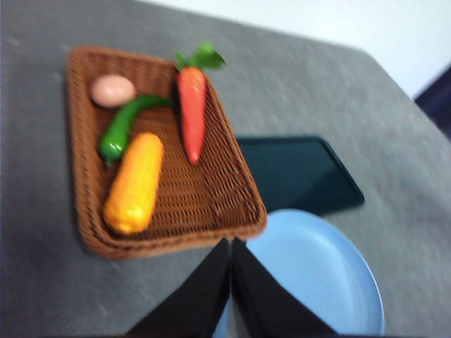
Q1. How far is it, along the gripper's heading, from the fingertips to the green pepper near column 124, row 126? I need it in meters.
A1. 0.281 m

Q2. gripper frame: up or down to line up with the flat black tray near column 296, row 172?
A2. down

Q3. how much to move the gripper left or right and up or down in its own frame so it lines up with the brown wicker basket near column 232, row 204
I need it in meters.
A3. 0.001 m to the right, then 0.108 m down

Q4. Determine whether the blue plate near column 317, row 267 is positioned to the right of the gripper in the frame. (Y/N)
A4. Y

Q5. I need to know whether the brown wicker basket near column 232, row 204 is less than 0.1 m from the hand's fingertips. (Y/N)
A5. N

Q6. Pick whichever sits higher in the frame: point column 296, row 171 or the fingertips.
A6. point column 296, row 171

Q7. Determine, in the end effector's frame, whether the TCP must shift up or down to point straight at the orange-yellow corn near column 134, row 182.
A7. down

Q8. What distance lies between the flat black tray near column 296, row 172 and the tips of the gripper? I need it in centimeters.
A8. 43.3 cm

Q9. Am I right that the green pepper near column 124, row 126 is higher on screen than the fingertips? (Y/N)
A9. Y

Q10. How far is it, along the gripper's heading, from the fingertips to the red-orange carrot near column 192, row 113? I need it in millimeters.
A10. 340 mm

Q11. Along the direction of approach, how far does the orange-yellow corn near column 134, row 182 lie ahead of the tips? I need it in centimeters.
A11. 20.1 cm

